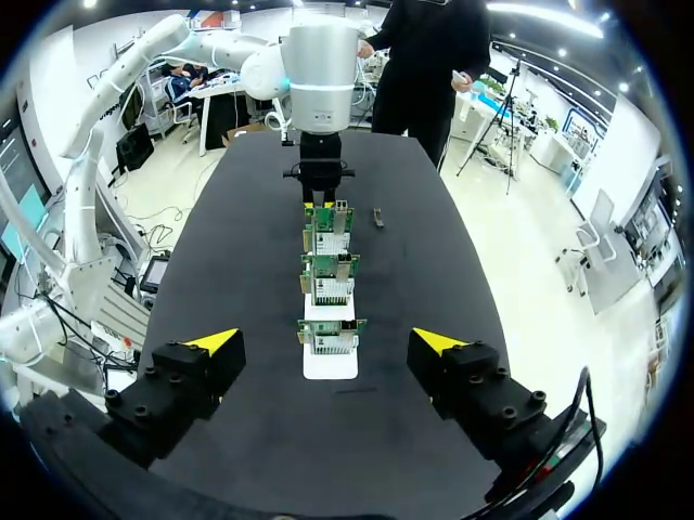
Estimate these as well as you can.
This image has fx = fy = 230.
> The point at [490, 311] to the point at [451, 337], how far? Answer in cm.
Approximately 11.0 cm
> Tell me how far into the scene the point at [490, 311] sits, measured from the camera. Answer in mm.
Approximately 358 mm
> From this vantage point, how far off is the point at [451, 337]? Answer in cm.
Approximately 33.4 cm
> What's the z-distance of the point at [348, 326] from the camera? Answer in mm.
Approximately 213 mm
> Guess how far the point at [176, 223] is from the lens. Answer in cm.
Approximately 149.5 cm
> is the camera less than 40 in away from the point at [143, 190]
No
